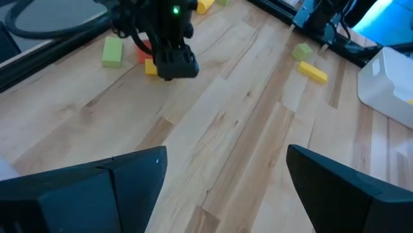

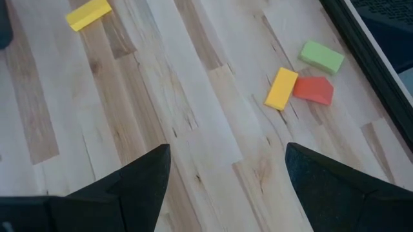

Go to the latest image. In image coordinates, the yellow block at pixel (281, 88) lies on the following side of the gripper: right.
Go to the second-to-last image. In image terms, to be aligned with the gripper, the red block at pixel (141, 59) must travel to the right.
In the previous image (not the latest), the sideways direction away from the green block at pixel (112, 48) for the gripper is right.
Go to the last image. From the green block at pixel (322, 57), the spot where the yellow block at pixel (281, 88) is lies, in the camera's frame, 65 mm to the left, 49 mm down and 5 mm back.
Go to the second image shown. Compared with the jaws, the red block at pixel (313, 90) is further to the right in the image.
